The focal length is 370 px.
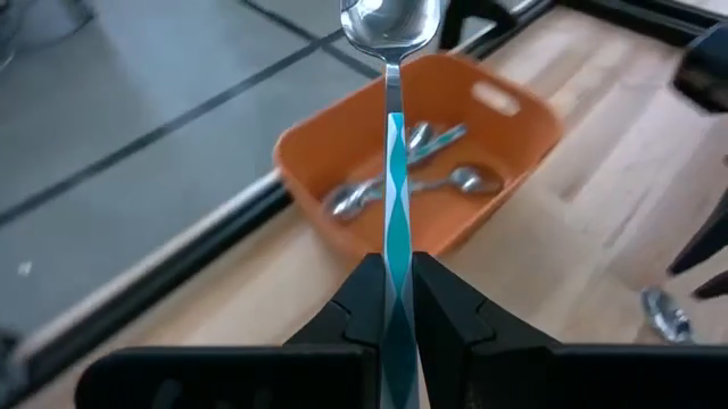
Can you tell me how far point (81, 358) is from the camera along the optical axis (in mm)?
261

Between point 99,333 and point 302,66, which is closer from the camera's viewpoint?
point 99,333

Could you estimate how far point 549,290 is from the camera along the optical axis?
0.943 ft

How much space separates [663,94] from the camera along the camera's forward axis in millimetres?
422

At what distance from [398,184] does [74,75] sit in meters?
2.50

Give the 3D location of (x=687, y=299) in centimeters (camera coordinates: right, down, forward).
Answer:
(24.7, 7.0, 28.0)

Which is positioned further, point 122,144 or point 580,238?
point 122,144

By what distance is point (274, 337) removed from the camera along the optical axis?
0.27m

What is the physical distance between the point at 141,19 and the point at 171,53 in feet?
1.59

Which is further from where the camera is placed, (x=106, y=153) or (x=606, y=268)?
(x=106, y=153)

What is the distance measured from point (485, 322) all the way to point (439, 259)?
0.24 meters

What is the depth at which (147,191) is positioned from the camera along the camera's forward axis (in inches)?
57.39

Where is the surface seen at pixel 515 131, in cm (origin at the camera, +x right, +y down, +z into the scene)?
(13.2, -6.8, 32.6)

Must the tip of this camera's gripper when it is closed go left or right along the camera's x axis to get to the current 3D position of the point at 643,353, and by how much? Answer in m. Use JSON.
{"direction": "right", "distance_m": 0.017}

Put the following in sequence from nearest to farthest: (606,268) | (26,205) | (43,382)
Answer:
(43,382)
(606,268)
(26,205)

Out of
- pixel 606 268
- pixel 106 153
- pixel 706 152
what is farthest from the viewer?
pixel 106 153

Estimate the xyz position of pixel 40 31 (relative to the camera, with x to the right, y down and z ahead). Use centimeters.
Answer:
(-185.2, -100.4, 207.6)

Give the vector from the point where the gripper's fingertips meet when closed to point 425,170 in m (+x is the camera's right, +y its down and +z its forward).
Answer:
(0.047, -0.055, 0.247)

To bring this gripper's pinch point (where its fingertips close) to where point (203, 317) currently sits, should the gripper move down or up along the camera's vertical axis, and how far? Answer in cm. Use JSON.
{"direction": "down", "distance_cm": 6.5}

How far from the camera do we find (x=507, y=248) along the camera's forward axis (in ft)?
1.02

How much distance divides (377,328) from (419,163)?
0.996 feet

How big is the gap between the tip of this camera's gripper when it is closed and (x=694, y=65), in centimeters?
21.7

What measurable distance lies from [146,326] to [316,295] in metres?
0.13

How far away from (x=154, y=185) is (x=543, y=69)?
1.48m

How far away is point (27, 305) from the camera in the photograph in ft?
3.87

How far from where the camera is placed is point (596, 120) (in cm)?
39.9

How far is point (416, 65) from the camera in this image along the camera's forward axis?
0.34 meters
